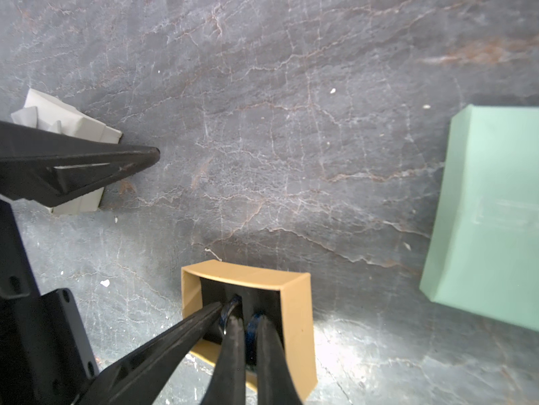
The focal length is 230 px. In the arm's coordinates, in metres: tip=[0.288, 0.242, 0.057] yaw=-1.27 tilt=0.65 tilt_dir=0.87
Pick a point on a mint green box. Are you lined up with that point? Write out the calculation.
Mint green box: at (503, 265)
Spot straight below the gripper: (282, 295)
Gap right in the image ~ 0.096 m
Gap up in the image ~ 0.028 m
Image right, in the arm's axes = (cos(yaw), sin(yaw)) = (cos(-1.27), sin(-1.27)) = (0.296, -0.955)
Image up, in the arm's axes = (-sin(yaw), cos(yaw)) = (0.955, 0.296)
Move = gap right * image right + gap up * image up = 0.096 * (0.296, -0.955) + 0.028 * (0.955, 0.296) = (0.055, -0.083) m
New position = tip + move = (0.288, 0.242) + (0.055, -0.083) = (0.343, 0.159) m
Distance to move = sqrt(0.055**2 + (-0.083)**2) = 0.100 m
Lined up (within 0.02 m)? 0.100 >= 0.02, so no
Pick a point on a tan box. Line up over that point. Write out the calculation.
Tan box: at (292, 284)
Spot straight below the gripper: (282, 295)
Gap right in the image ~ 0.016 m
Gap up in the image ~ 0.018 m
Image right, in the arm's axes = (cos(yaw), sin(yaw)) = (cos(-1.27), sin(-1.27)) = (0.296, -0.955)
Image up, in the arm's axes = (-sin(yaw), cos(yaw)) = (0.955, 0.296)
Move = gap right * image right + gap up * image up = 0.016 * (0.296, -0.955) + 0.018 * (0.955, 0.296) = (0.022, -0.010) m
New position = tip + move = (0.288, 0.242) + (0.022, -0.010) = (0.310, 0.232) m
Distance to move = sqrt(0.022**2 + (-0.010)**2) = 0.024 m
Lined up already (within 0.02 m)? 0.024 >= 0.02, so no
